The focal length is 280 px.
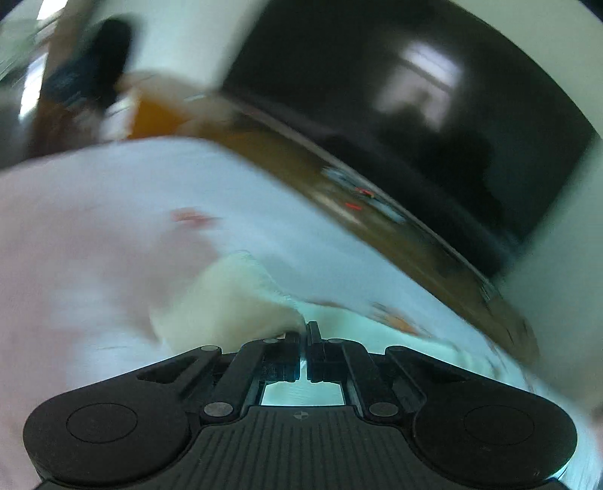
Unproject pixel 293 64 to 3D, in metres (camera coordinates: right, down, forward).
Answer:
(-0.022, -0.576, 0.685)

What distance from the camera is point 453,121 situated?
24.33 inches

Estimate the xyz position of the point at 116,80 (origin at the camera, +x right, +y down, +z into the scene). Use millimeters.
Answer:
(-1055, -1020, 1088)

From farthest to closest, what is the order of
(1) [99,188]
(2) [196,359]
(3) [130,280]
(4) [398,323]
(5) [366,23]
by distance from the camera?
1. (5) [366,23]
2. (4) [398,323]
3. (1) [99,188]
4. (3) [130,280]
5. (2) [196,359]

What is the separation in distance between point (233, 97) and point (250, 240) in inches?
30.62

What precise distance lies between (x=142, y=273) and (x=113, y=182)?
9.9 cm

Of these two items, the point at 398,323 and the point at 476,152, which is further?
the point at 476,152

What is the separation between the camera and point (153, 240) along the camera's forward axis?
0.169 m

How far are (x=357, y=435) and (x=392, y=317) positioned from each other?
0.217m

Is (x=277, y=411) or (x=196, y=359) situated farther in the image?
(x=196, y=359)

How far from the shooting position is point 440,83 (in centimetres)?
58.0

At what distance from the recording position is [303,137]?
2.569 feet

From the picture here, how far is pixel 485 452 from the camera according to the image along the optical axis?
3.8 centimetres

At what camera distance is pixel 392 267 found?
1.134 feet

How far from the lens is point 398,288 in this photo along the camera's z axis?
309mm

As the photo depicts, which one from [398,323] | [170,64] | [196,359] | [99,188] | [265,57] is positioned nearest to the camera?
[196,359]

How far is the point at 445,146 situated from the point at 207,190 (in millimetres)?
682

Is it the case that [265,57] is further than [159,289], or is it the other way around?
[265,57]

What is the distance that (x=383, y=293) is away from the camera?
0.918 feet

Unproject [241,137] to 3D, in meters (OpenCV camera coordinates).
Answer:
(-0.182, -0.375, 0.791)

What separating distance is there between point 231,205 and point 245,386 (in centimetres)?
20.7

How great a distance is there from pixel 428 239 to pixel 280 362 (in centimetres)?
87.2

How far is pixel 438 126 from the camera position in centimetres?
64.0
